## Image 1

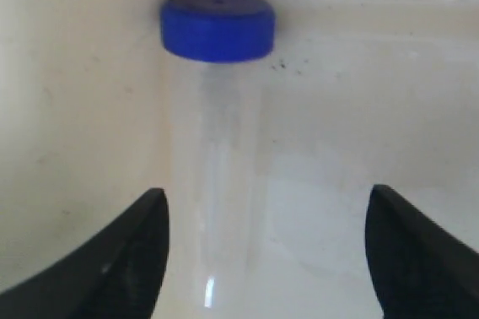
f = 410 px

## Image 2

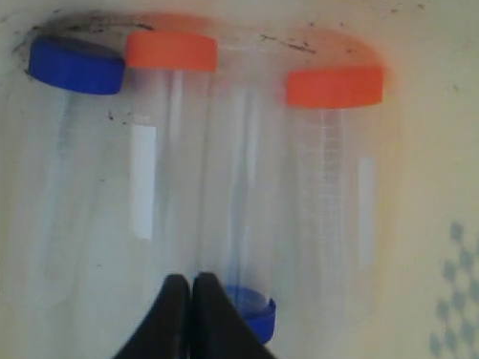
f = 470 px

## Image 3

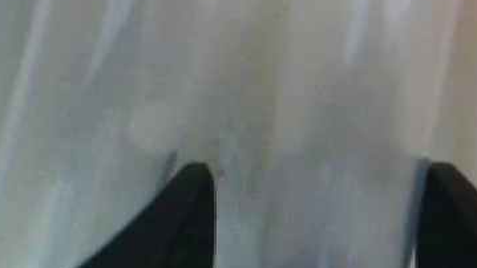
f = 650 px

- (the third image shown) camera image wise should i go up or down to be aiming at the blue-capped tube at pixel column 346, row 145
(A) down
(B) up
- (B) up
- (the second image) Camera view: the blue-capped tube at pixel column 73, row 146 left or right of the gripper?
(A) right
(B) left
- (B) left
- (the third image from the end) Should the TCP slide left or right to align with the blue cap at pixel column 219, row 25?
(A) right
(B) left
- (B) left
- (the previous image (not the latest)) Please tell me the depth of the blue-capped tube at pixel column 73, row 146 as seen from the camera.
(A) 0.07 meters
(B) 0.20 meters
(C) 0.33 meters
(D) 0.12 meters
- (B) 0.20 meters
